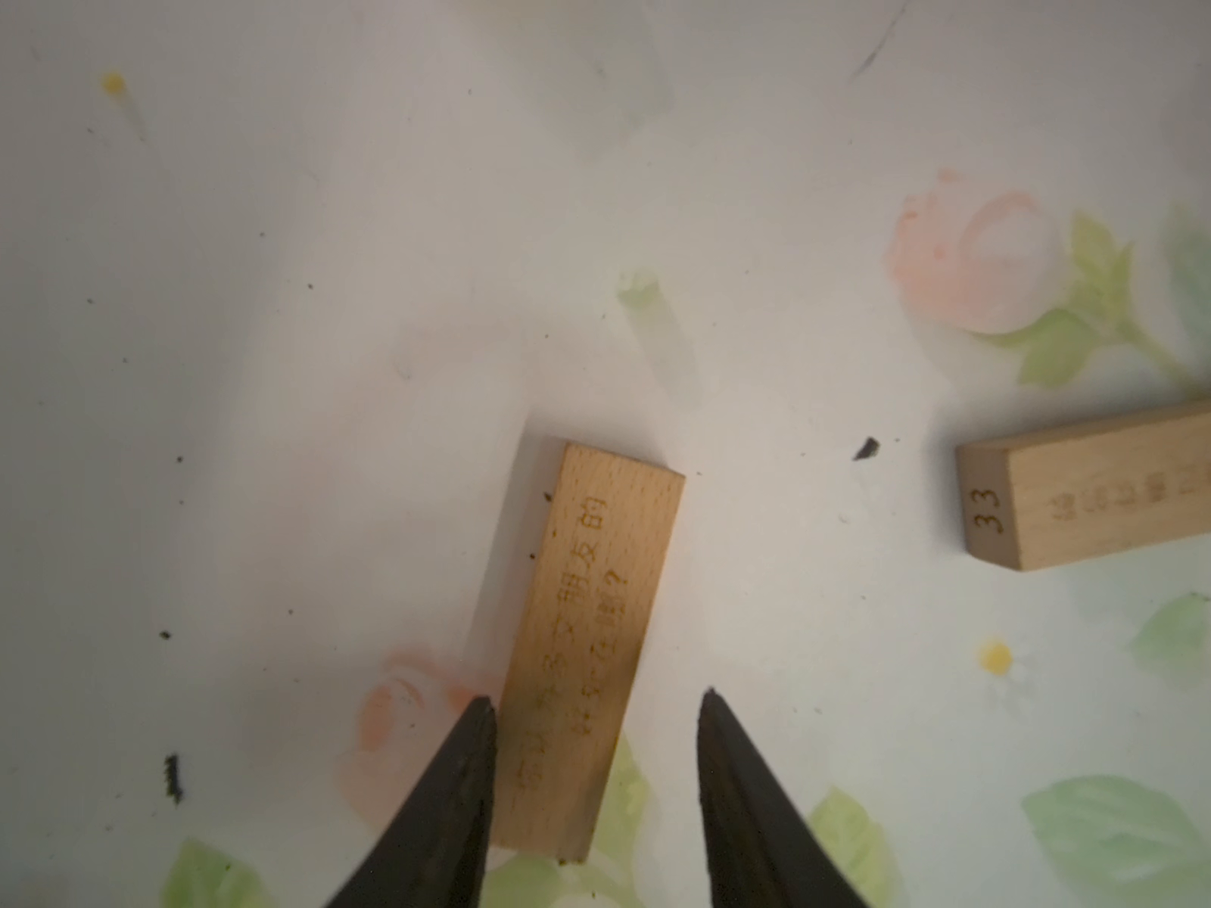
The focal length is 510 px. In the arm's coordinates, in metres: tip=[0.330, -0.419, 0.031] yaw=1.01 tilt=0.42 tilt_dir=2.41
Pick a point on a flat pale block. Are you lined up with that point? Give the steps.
Flat pale block: pixel (591, 606)
Where the gripper would land: (599, 709)
Error right in the picture ~ -0.001 m
Error up in the picture ~ 0.019 m
Picture right, in the arm's axes = (cos(yaw), sin(yaw)) = (cos(1.01), sin(1.01)) = (0.532, 0.847)
Picture up, in the arm's axes = (-sin(yaw), cos(yaw)) = (-0.847, 0.532)
Move = error right * picture right + error up * picture up = -0.001 * (0.532, 0.847) + 0.019 * (-0.847, 0.532) = (-0.017, 0.009) m
Goal = tip + move = (0.330, -0.419) + (-0.017, 0.009) = (0.313, -0.410) m
Distance to move = sqrt((-0.017)**2 + 0.009**2) = 0.019 m
Lined up (within 0.02 m)? 0.019 < 0.02, so yes
